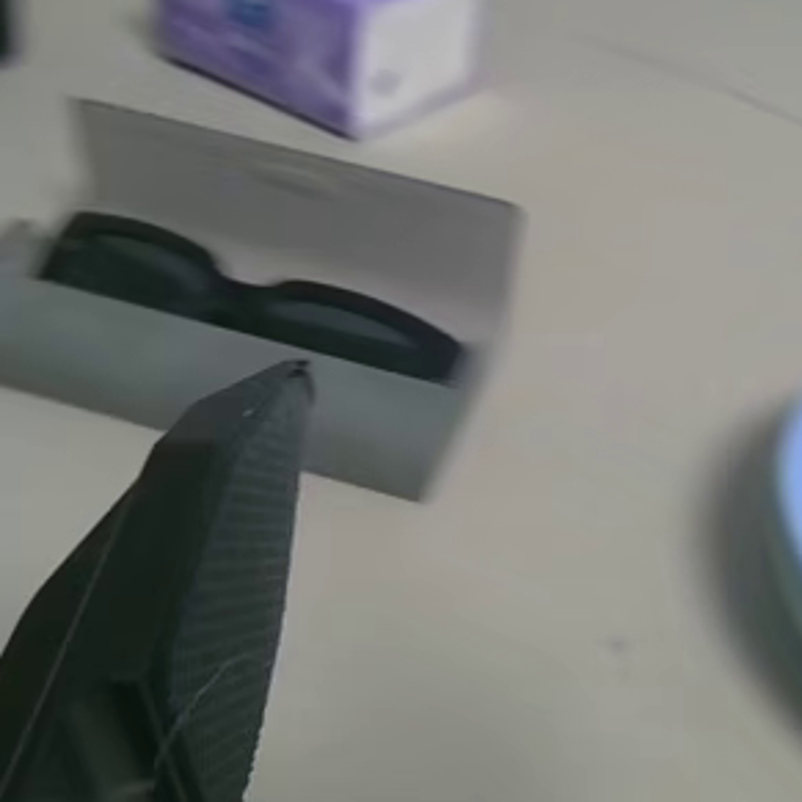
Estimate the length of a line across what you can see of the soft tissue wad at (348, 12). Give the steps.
Real size ≈ 15.1 cm
Edges: (158, 12), (483, 12)
Size in pixels = 483 − 158 = 325 px
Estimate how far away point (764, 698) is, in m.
0.274
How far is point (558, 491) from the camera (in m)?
0.324
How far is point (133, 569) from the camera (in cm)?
8.9
